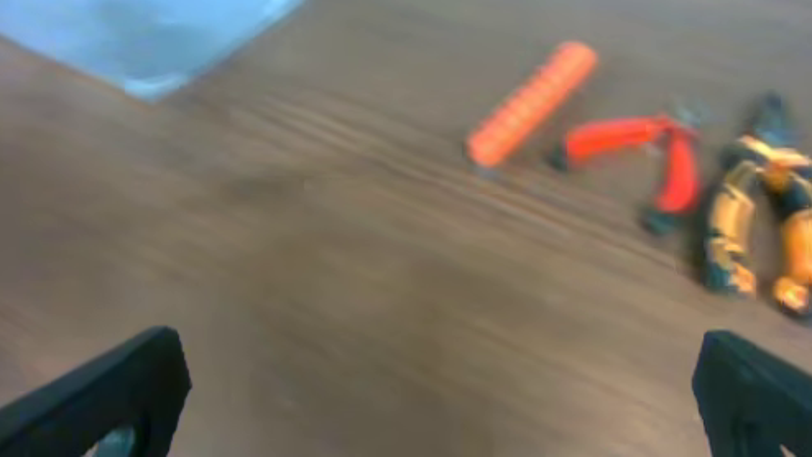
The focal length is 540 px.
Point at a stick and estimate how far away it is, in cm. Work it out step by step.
Pixel: (531, 104)
Edges: (517, 88), (547, 119)
Apparent span = √((547 − 517)² + (119 − 88)²) = 43 px
Real span ≈ 2.6 cm
Depth = focal length × real span ÷ apparent span = 540 × 2.6 ÷ 43 = 32.7 cm
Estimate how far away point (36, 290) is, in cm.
26.1
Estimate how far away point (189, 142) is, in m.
0.33
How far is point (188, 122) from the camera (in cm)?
34.7
